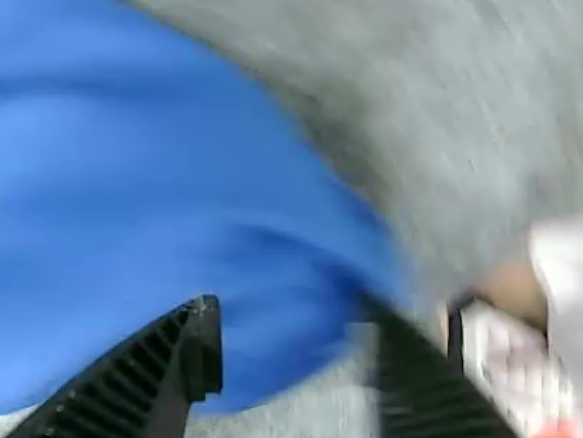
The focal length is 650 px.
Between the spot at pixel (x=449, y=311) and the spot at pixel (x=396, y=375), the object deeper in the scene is the spot at pixel (x=449, y=311).
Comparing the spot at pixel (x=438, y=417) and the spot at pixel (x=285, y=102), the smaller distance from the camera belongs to the spot at pixel (x=438, y=417).
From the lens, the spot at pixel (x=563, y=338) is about 11.9 inches away.
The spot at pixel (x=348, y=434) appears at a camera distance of 10.8 inches.
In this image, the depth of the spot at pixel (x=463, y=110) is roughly 11.5 inches.
